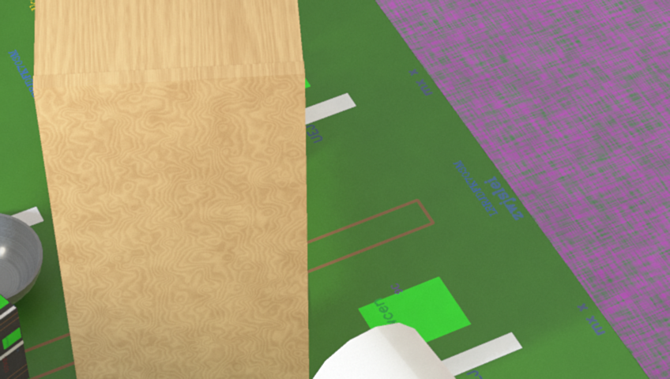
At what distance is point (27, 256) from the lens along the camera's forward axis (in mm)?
2217

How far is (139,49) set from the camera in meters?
1.718

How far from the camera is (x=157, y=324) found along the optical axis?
192.8 centimetres

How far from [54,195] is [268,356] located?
0.292 metres

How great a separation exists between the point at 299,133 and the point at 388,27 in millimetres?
718

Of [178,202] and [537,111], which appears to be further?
[537,111]

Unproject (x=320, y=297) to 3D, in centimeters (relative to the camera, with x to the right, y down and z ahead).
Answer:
(-1.5, 10.8, 220.5)

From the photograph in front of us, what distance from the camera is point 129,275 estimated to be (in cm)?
187.3

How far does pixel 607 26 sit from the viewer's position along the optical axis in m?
3.603

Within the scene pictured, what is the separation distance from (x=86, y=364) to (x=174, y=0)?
1.263ft

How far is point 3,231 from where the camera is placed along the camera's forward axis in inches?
87.67

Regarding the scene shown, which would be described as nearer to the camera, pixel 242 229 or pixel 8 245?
pixel 242 229

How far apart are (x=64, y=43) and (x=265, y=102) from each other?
16.4cm

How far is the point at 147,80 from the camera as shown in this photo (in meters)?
1.695

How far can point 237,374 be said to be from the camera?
1.995m

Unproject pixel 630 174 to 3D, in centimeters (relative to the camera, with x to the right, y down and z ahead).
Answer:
(45.6, -2.3, 339.4)

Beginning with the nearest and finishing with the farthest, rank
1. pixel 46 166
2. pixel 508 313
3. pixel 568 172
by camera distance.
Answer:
pixel 46 166 → pixel 508 313 → pixel 568 172

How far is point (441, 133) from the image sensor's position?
2348mm

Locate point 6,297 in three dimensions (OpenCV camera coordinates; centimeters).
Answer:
(-32.1, 10.5, 214.9)

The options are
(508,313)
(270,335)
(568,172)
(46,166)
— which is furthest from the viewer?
(568,172)

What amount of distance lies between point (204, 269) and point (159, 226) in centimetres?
7.0

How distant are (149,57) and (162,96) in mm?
33

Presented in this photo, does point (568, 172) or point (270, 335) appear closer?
point (270, 335)
